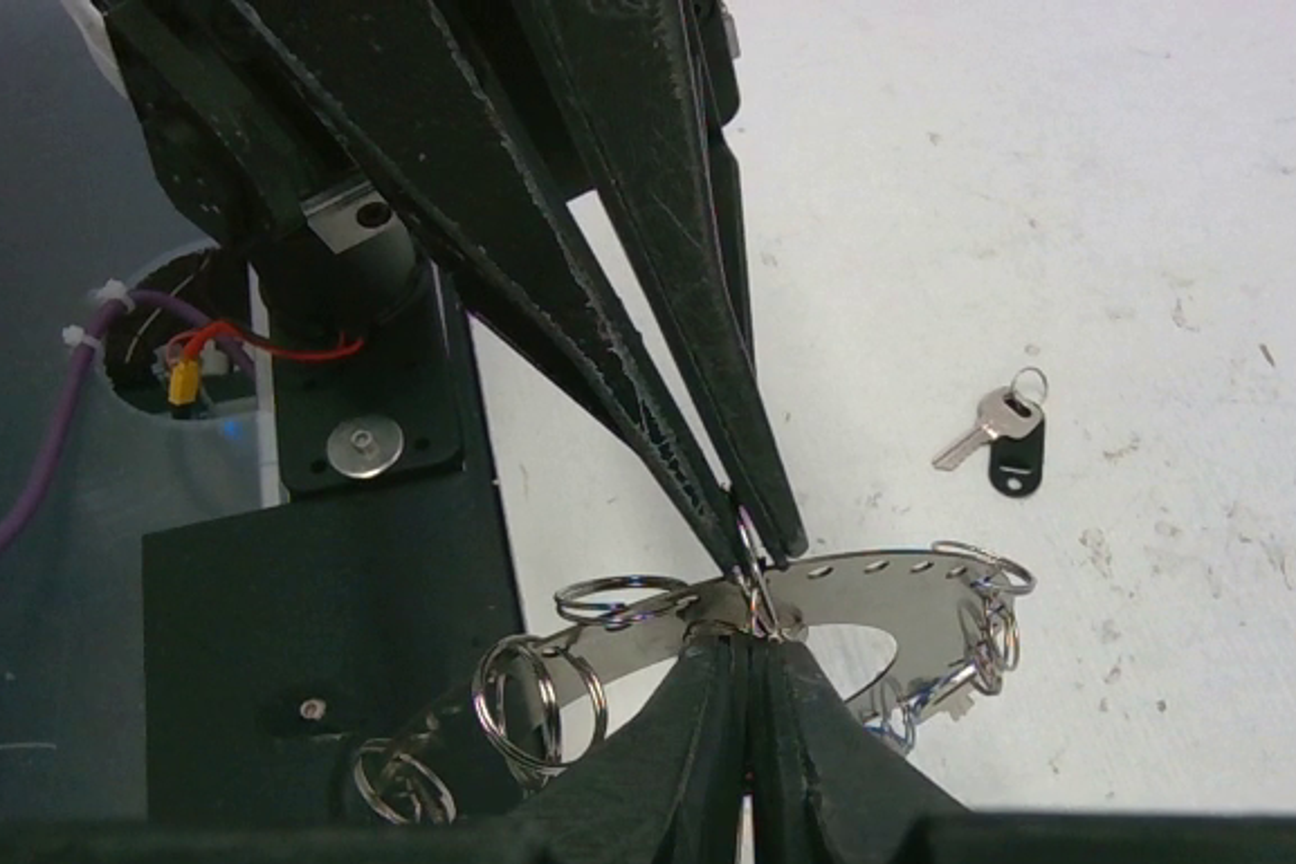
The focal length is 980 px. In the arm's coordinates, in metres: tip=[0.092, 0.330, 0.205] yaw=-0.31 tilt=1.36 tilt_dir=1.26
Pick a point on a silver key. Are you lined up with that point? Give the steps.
Silver key: at (1007, 414)
Going straight down, the gripper lands at: (746, 656)
Error right in the picture: about 0.113 m
Error up in the picture: about 0.187 m
Picture right, in the arm's axes = (cos(yaw), sin(yaw)) = (cos(-0.31), sin(-0.31)) = (0.952, -0.305)
Picture up, in the arm's axes = (-sin(yaw), cos(yaw)) = (0.305, 0.952)
Move = error right * picture right + error up * picture up = 0.113 * (0.952, -0.305) + 0.187 * (0.305, 0.952) = (0.165, 0.144) m
Target = tip + move = (0.092, 0.330) + (0.165, 0.144) = (0.257, 0.474) m
Length of the move = sqrt(0.165^2 + 0.144^2) = 0.219 m
Lined up (within 0.02 m)? 0.219 >= 0.02, so no
